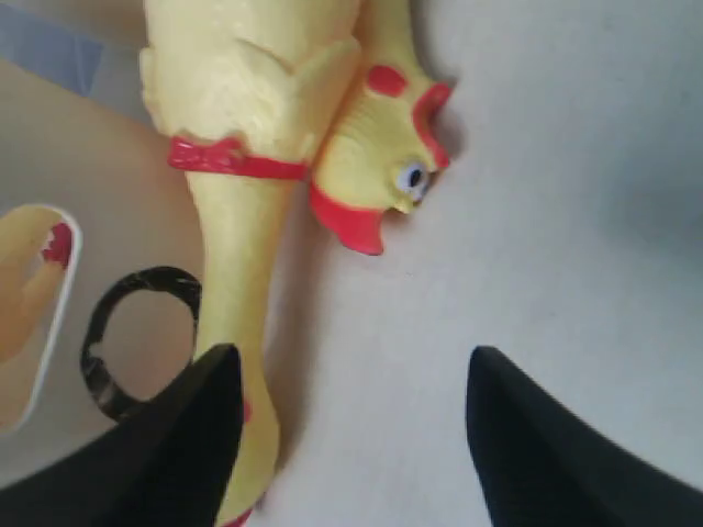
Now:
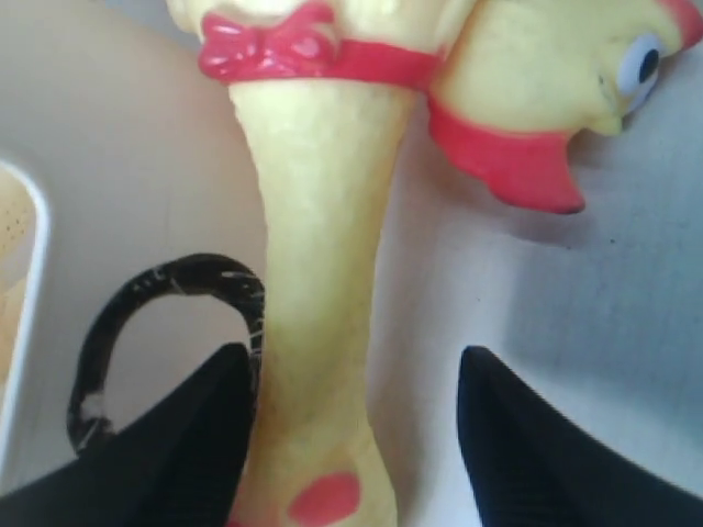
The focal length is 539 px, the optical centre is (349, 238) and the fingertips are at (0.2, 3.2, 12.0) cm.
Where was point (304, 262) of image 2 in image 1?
[226, 274]
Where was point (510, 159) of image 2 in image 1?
[348, 221]
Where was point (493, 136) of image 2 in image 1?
[340, 207]
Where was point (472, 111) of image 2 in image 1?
[330, 191]
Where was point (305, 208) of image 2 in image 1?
[226, 242]
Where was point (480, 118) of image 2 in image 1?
[334, 196]
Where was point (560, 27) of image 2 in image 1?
[370, 153]
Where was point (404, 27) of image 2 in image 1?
[279, 151]
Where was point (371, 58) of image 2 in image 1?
[261, 166]
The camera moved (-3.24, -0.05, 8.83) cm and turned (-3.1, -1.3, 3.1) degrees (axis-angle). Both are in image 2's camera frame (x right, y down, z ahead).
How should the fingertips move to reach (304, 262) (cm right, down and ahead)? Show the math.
In image 1: (226, 274)
Lens distortion: small
Without the rotation = (226, 274) rotated by (3.1, 1.3, -3.1) degrees = (240, 251)
Parallax in x = 240 − 304 = -64 px
Pixels from centre = 240 − 349 = -109 px
Depth = (focal length × move right − pixels from centre × move ahead) / parallax = (539 × (-3.24) − (-109) × 8.83) / (-64) = (-1746.36 − (-962.47)) / (-64) = -783.89 / (-64) = 12.2 cm
Right of the camera = (x − centre x) × depth / focal length = (304 − 349) × 12.2 / 539 = -1.0 cm
Down from the camera = (y − centre y) × depth / focal length = (262 − 238) × 12.2 / 539 = 0.5 cm
Offset = (right, down, depth) − fingertips = (-1.0, 0.5, 12.2) − (0.2, 3.2, 12.0) = (-1.2, -2.7, 0.2) cm
Would the fingertips close on that exact spot? no
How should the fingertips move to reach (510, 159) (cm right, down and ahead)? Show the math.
In image 1: (348, 221)
Lens distortion: small
Without the rotation = (348, 221) rotated by (3.1, 1.3, -3.1) degrees = (359, 191)
Parallax in x = 359 − 510 = -151 px
Pixels from centre = 359 − 349 = 10 px
Depth = (focal length × move right − pixels from centre × move ahead) / parallax = (539 × (-3.24) − 10 × 8.83) / (-151) = (-1746.36 − 88.3) / (-151) = -1834.66 / (-151) = 12.2 cm
Right of the camera = (x − centre x) × depth / focal length = (510 − 349) × 12.2 / 539 = 3.6 cm
Down from the camera = (y − centre y) × depth / focal length = (159 − 238) × 12.2 / 539 = -1.8 cm
Offset = (right, down, depth) − fingertips = (3.6, -1.8, 12.2) − (0.2, 3.2, 12.0) = (3.4, -5.0, 0.2) cm
Would the fingertips close on that exact spot? no
